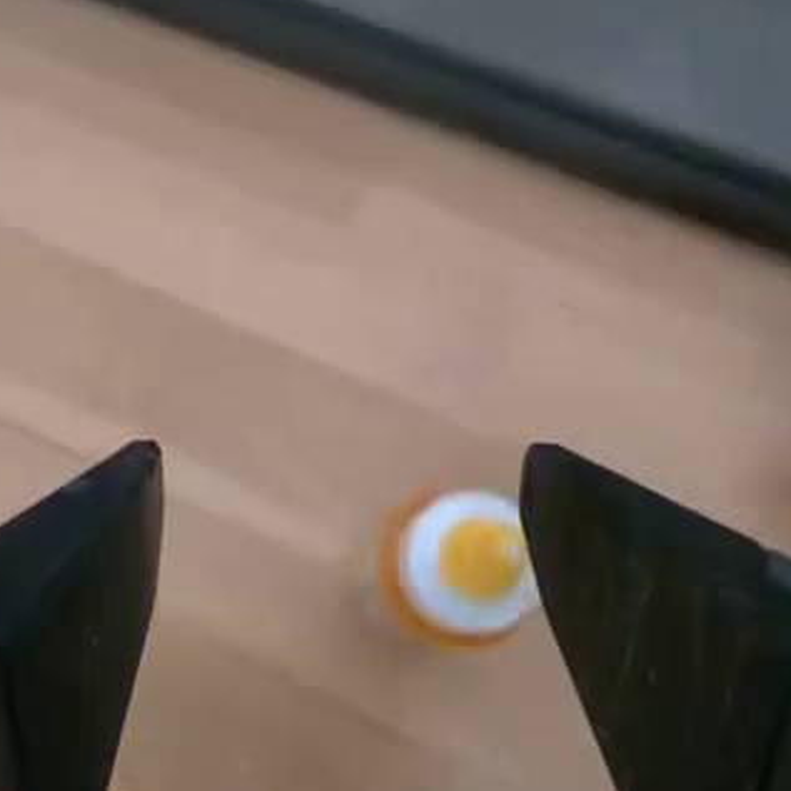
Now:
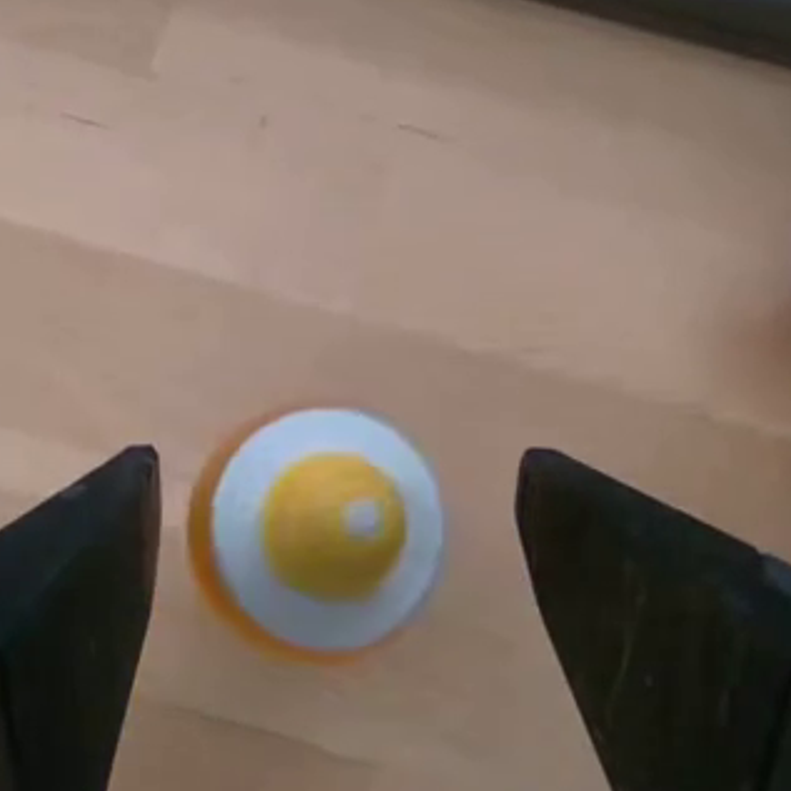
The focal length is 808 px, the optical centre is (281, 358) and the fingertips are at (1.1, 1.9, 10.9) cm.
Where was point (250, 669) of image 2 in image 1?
[414, 665]
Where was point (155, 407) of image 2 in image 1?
[338, 478]
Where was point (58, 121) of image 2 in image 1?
[284, 256]
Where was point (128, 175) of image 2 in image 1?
[330, 302]
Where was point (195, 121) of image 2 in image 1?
[381, 268]
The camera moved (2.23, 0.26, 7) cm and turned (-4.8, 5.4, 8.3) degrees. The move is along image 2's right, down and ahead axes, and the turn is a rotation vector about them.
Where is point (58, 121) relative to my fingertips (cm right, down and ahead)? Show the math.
In image 1: (284, 256)
Lens distortion: small
With the camera's turn undone = (284, 256) rotated by (4.8, -5.4, -8.3) degrees = (187, 192)
Disparity in x = 187 - 58 = 129 px
Pixels from centre = 187 - 281 = -94 px
Depth = (focal length × move right - pixels from centre × move ahead) / disparity = (808 × 2.23 - (-94) × 7) / 129 = (1801.84 - (-658)) / 129 = 2459.84 / 129 = 19.1 cm
Right of the camera = (x - centre x) × depth / focal length = (58 - 281) × 19.1 / 808 = -5.3 cm
Down from the camera = (y - centre y) × depth / focal length = (121 - 358) × 19.1 / 808 = -5.6 cm
Offset = (right, down, depth) - fingertips = (-5.3, -5.6, 19.1) - (1.1, 1.9, 10.9) = (-6.4, -7.5, 8.2) cm
Between the fingers? no
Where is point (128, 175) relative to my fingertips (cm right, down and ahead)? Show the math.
In image 1: (330, 302)
Lens distortion: small
With the camera's turn undone = (330, 302) rotated by (4.8, -5.4, -8.3) degrees = (240, 233)
Disparity in x = 240 - 128 = 112 px
Pixels from centre = 240 - 281 = -41 px
Depth = (focal length × move right - pixels from centre × move ahead) / disparity = (808 × 2.23 - (-41) × 7) / 112 = (1801.84 - (-287)) / 112 = 2088.84 / 112 = 18.7 cm
Right of the camera = (x - centre x) × depth / focal length = (128 - 281) × 18.7 / 808 = -3.5 cm
Down from the camera = (y - centre y) × depth / focal length = (175 - 358) × 18.7 / 808 = -4.2 cm
Offset = (right, down, depth) - fingertips = (-3.5, -4.2, 18.7) - (1.1, 1.9, 10.9) = (-4.6, -6.1, 7.8) cm
Between the fingers? no
